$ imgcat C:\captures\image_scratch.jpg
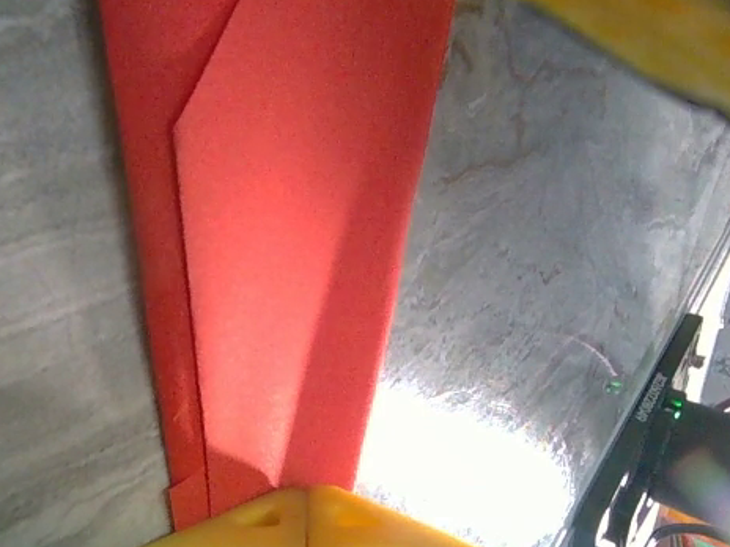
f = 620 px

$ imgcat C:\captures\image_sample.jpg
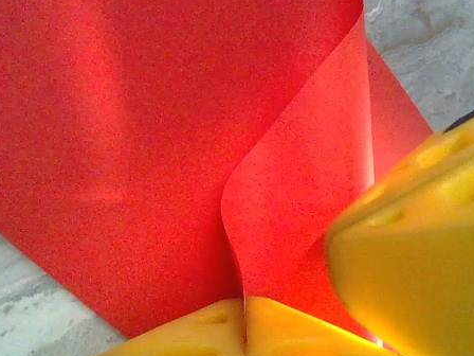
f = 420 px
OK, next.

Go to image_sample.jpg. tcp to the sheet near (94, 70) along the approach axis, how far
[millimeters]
16 mm
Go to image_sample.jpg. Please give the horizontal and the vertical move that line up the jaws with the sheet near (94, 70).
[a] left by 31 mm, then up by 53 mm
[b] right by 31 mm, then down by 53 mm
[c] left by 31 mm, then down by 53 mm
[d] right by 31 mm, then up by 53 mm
a
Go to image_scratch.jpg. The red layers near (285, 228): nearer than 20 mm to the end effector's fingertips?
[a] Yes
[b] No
b
